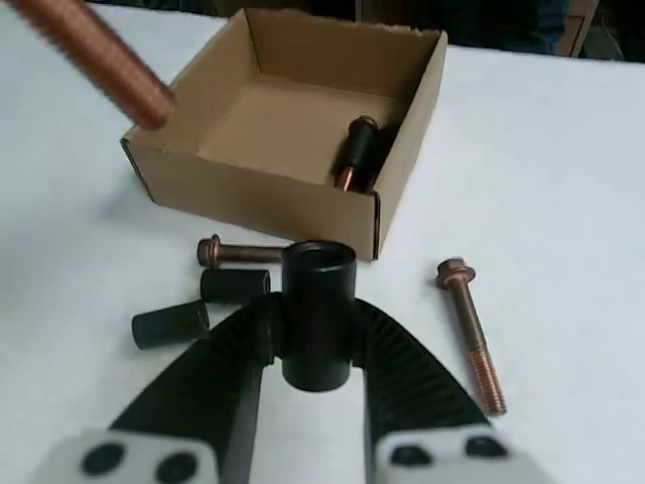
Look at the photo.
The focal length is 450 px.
Prompt: Checking: how far is the black sleeve near (317, 286) from my camera right now? (Unit: cm) Roughly is fine. Leave out the unit.
Response: 12

Prompt: Give the depth of the cardboard box near (253, 192) relative to the camera. (Unit: cm) Roughly is fine. Leave out the unit.
Response: 25

Prompt: Roughly how much farther back than point (182, 455) is point (615, 171)? (Unit: cm) Roughly is fine. Leave out the unit.
Response: 22

Prompt: Which is farther from the spot the photo was taken from, point (384, 354) or point (539, 179)?
Response: point (539, 179)

Prompt: distance from camera to point (69, 406)? (Unit: cm) Roughly is fine. Leave out the unit.
Response: 21

